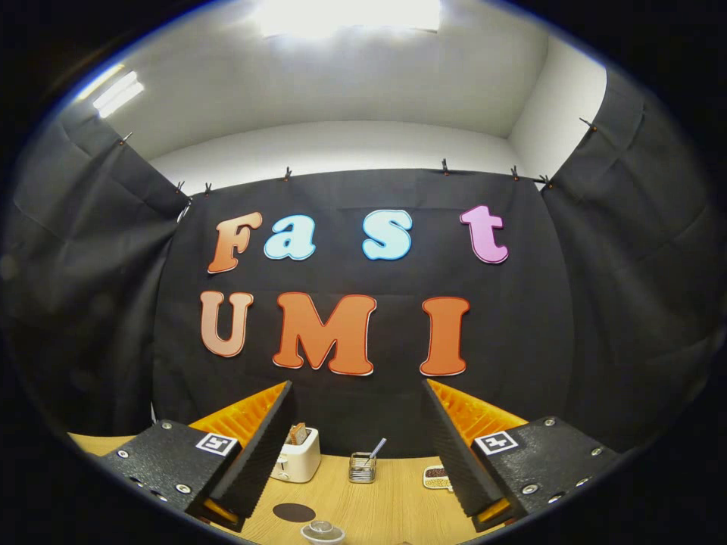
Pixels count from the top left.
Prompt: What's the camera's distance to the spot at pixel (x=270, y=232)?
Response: 94.6 centimetres

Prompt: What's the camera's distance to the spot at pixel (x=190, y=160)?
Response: 173.2 centimetres

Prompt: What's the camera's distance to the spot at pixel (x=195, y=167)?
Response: 167.5 centimetres

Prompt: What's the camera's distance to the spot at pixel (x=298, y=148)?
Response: 162.0 centimetres

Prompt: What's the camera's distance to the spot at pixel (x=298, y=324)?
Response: 76.2 centimetres

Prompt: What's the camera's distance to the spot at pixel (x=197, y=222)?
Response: 107.2 centimetres

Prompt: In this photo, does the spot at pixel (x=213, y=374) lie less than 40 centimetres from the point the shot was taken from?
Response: No

